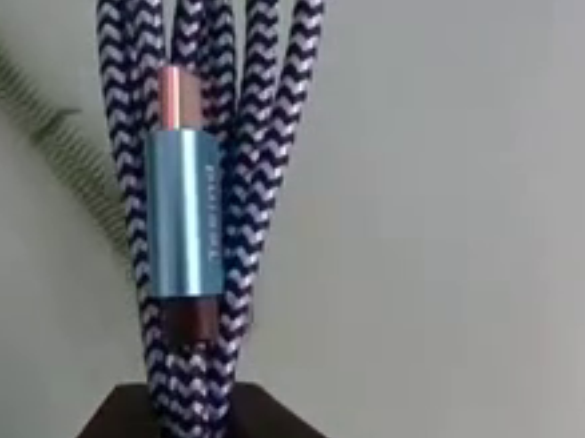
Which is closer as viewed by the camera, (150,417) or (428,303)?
(150,417)

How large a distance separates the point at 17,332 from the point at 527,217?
0.548 ft

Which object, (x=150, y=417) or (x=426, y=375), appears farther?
(x=426, y=375)

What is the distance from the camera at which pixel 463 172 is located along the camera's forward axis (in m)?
0.294

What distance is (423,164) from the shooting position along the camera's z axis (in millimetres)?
291

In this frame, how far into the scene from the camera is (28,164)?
0.261 m

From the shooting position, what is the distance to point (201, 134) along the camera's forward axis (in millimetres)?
98

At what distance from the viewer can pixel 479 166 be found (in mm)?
295

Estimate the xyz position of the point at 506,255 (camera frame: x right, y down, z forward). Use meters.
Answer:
(0.066, 0.012, 0.298)

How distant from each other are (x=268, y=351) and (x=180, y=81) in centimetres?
19.1

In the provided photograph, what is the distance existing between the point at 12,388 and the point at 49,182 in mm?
66

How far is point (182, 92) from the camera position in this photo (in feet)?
0.324

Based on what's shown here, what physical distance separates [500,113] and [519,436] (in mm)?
105

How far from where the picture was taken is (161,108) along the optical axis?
0.098m

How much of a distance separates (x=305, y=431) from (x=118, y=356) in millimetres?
189

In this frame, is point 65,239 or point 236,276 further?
point 65,239

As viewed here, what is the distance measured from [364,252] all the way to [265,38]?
18.8 cm

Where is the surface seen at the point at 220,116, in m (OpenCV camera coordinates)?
(-0.009, -0.012, 0.101)

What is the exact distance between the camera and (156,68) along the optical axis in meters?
0.099

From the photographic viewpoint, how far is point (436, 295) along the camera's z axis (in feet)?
0.962

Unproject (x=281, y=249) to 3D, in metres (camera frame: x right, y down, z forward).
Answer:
(-0.004, 0.010, 0.281)
